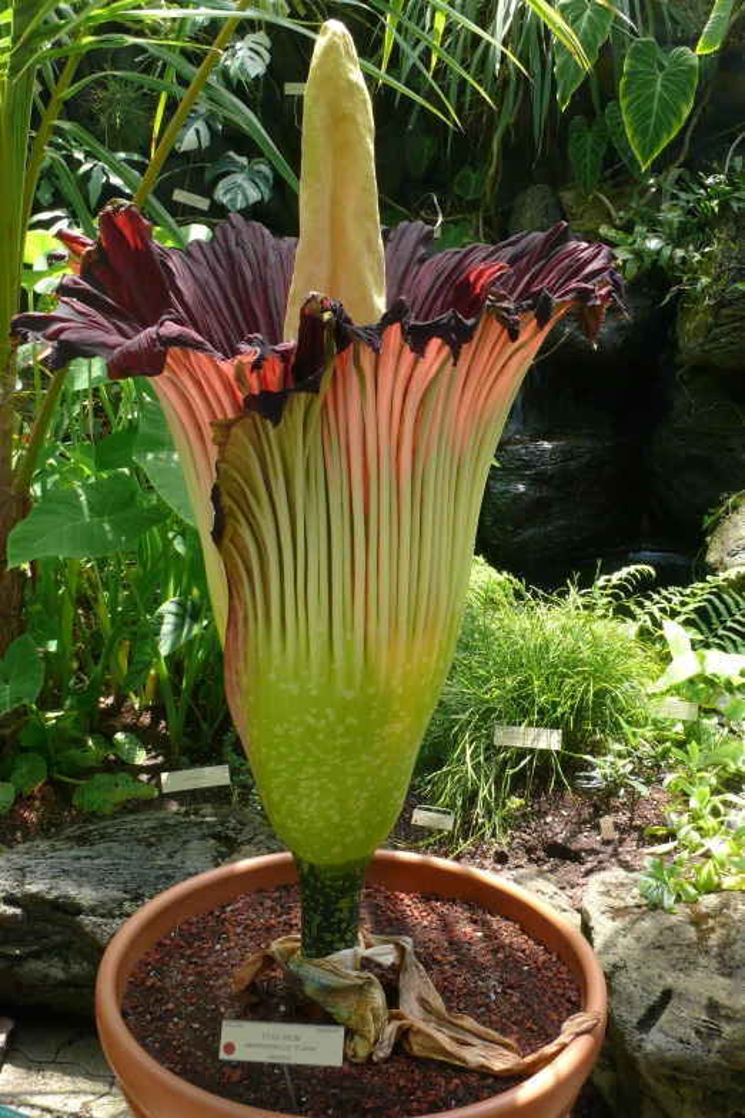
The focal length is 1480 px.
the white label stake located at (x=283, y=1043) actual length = 0.6 ft.
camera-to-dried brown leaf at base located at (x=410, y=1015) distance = 7.7 ft.
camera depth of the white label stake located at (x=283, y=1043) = 7.4 ft.
